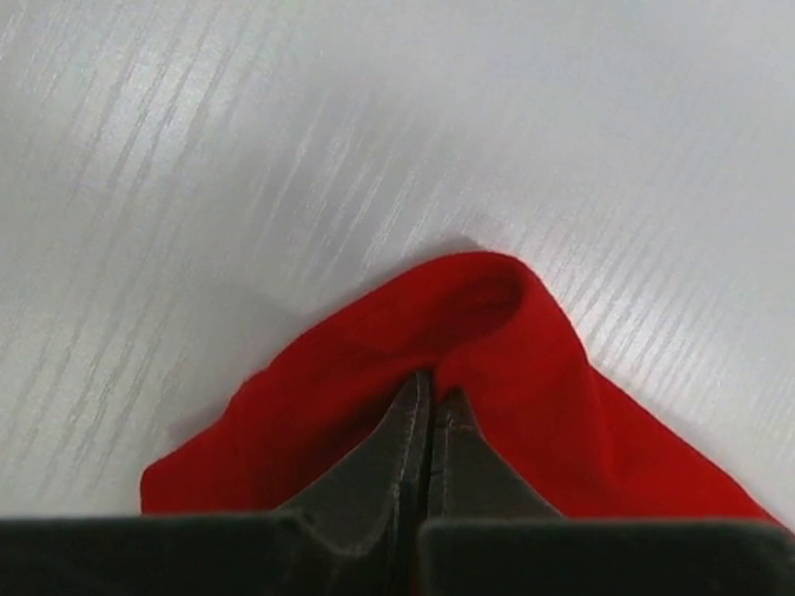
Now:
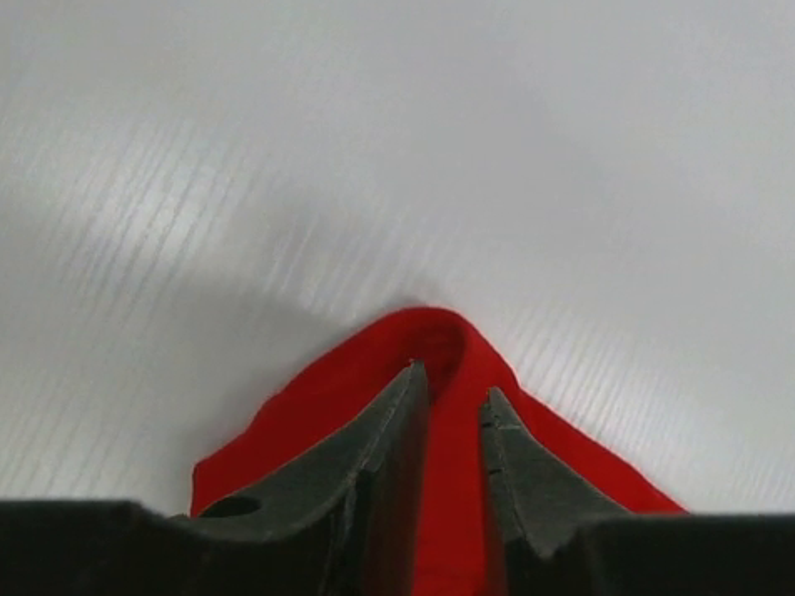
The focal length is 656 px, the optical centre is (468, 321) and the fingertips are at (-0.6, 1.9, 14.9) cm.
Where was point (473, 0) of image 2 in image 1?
out of view
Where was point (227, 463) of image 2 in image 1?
[191, 471]
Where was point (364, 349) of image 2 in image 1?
[390, 310]
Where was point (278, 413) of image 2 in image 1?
[261, 402]
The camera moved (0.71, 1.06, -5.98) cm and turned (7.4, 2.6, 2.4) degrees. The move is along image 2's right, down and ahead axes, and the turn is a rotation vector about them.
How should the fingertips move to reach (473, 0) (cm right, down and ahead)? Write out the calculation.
In image 1: out of view, so can't triangulate
Depth: about 20.8 cm
Right of the camera = (x - centre x) * depth / focal length = (473 - 468) * 20.8 / 656 = 0.2 cm
Down from the camera = (y - centre y) * depth / focal length = (0 - 321) * 20.8 / 656 = -10.2 cm
From the fingertips = (right, down, depth) - fingertips = (0.2, -10.2, 20.8) - (-0.6, 1.9, 14.9) = (0.8, -12.1, 5.9) cm
Between the fingers? no
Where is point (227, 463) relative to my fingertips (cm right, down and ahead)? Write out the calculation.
In image 1: (191, 471)
Lens distortion: small
Corrected for the turn = (191, 471) rotated by (-7.4, -2.6, -2.4) degrees = (152, 581)
Disparity in y = 581 - 463 = 118 px
Pixels from centre = 581 - 321 = 260 px
Depth = (focal length * move down - pixels from centre * move ahead) / disparity = (656 * 1.06 - 260 * (-5.98)) / 118 = (695.36 - (-1554.8)) / 118 = 2250.16 / 118 = 19.1 cm
Right of the camera = (x - centre x) * depth / focal length = (227 - 468) * 19.1 / 656 = -7.0 cm
Down from the camera = (y - centre y) * depth / focal length = (463 - 321) * 19.1 / 656 = 4.1 cm
From the fingertips = (right, down, depth) - fingertips = (-7.0, 4.1, 19.1) - (-0.6, 1.9, 14.9) = (-6.4, 2.2, 4.2) cm
Between the fingers? no
